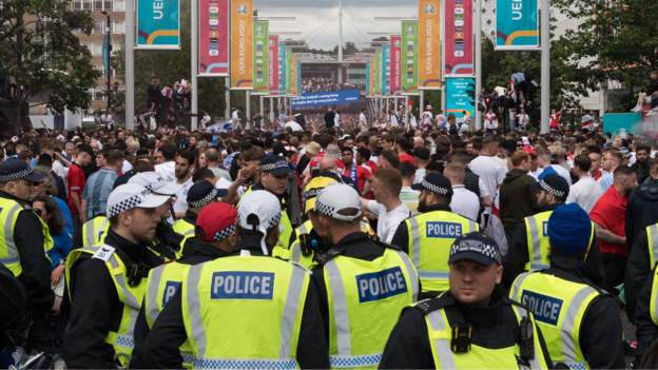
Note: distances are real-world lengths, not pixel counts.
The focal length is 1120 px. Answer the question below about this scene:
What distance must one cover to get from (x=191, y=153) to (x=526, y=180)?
3377mm

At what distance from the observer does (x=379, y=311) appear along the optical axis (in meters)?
5.29

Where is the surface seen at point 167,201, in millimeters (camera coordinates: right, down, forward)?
(-822, 86, 5664)

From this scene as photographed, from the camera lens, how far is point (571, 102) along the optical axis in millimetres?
34594

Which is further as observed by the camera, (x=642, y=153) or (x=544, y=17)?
(x=544, y=17)

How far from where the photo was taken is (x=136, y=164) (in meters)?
11.7

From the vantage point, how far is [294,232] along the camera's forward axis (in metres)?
7.66

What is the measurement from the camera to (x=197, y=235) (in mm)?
5191

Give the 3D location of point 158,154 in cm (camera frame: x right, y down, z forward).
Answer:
(-227, -41, 1484)

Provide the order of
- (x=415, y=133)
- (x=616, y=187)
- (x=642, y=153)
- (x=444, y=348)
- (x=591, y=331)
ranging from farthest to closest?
(x=415, y=133)
(x=642, y=153)
(x=616, y=187)
(x=591, y=331)
(x=444, y=348)

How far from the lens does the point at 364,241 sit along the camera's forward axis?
17.7 feet

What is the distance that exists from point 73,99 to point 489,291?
34361mm

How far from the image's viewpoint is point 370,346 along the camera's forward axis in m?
5.30

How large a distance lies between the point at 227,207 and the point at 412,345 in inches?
60.4

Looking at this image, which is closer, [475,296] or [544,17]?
[475,296]

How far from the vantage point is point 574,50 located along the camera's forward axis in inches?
1137

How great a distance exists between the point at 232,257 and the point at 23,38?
1334 inches

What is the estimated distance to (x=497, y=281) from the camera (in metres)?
4.19

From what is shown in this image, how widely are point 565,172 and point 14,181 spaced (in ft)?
22.9

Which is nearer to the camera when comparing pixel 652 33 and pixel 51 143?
pixel 51 143

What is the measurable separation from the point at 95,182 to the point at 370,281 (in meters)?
8.14

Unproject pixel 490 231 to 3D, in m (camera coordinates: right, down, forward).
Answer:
(1.47, 0.42, 10.12)

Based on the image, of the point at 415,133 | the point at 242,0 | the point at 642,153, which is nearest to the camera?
the point at 642,153
